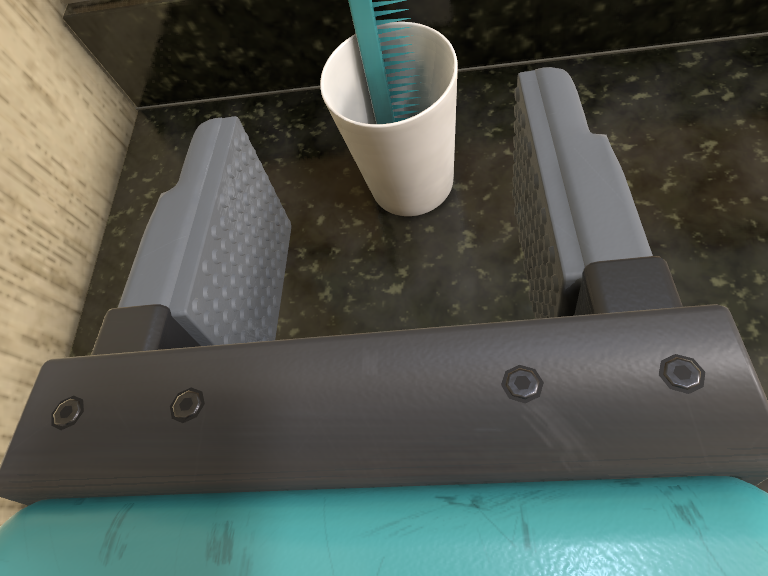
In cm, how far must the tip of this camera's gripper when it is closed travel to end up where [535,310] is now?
5.0

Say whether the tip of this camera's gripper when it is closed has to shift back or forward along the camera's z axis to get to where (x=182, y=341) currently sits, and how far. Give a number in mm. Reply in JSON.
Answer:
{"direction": "back", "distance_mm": 36}

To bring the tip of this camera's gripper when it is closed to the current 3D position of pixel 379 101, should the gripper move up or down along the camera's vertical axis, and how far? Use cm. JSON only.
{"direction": "up", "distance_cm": 8.3}

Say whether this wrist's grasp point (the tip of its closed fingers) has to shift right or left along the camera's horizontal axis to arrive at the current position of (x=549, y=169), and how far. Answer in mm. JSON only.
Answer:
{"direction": "right", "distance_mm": 28}

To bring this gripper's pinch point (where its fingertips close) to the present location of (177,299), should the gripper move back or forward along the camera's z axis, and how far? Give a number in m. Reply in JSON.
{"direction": "back", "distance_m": 0.038}

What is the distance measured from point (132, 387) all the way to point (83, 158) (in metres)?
0.385

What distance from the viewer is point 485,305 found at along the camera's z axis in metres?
0.322

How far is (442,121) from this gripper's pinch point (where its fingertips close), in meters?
0.166

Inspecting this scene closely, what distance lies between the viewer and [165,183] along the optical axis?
410 mm

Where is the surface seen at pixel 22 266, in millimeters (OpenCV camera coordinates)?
(-229, -14, 333)

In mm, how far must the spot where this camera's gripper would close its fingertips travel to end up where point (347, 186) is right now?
255

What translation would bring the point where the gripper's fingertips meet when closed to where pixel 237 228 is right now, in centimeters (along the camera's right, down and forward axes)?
(-3.2, 1.9, -1.6)

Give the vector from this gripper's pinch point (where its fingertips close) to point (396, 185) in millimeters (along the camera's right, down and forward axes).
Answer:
(7, -31, 191)

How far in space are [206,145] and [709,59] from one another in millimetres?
388

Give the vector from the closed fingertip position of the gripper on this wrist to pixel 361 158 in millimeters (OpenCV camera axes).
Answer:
(-14, -44, 176)

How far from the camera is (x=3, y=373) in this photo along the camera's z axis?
31.6 centimetres

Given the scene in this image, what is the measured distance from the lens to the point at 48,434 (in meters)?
0.071

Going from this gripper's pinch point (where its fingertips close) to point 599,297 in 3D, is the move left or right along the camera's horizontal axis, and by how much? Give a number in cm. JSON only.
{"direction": "right", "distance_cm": 2.9}

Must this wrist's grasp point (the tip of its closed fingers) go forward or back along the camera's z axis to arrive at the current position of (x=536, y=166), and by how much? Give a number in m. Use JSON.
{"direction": "back", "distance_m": 0.033}
